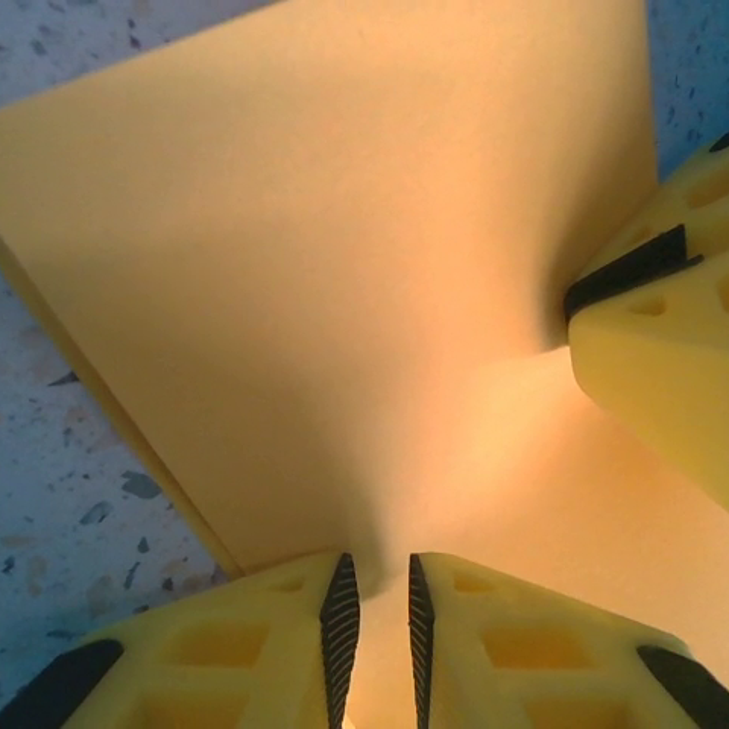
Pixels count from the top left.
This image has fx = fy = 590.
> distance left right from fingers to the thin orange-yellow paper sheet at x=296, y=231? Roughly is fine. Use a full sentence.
To be in line with the thin orange-yellow paper sheet at x=296, y=231, the fingertips should slide 1 cm left.
